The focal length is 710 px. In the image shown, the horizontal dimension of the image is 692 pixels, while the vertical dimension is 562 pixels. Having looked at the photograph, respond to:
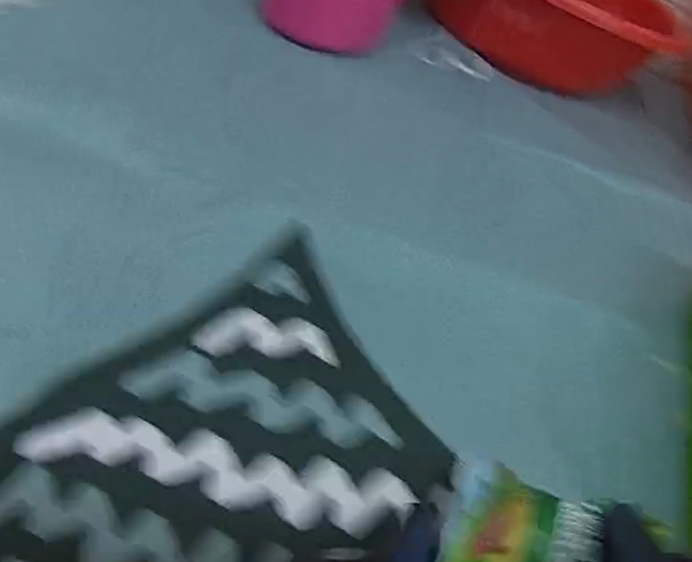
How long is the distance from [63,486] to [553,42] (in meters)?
0.32

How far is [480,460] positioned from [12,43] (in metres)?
0.24

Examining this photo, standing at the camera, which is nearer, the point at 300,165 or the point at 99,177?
the point at 99,177

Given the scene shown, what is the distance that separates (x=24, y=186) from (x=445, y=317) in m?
0.14

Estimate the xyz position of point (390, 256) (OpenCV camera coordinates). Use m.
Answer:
(0.015, -0.008, 0.238)

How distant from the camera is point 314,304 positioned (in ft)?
0.69

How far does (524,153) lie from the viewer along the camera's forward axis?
32.2 cm

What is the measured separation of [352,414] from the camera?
0.19m

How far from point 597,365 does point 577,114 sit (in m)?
0.20

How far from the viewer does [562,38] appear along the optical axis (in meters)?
0.35

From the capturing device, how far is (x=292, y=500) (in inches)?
6.39

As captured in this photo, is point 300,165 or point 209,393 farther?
point 300,165

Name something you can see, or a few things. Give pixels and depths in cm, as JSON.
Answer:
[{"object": "green snack packet", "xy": [520, 545], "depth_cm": 13.1}, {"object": "table", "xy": [27, 162], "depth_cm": 21.6}]

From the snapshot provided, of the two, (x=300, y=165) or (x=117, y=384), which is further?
(x=300, y=165)

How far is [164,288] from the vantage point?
0.648ft

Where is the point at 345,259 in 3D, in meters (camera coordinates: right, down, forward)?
(0.000, -0.007, 0.229)

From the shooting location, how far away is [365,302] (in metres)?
0.22

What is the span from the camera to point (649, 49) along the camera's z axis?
34.8 centimetres
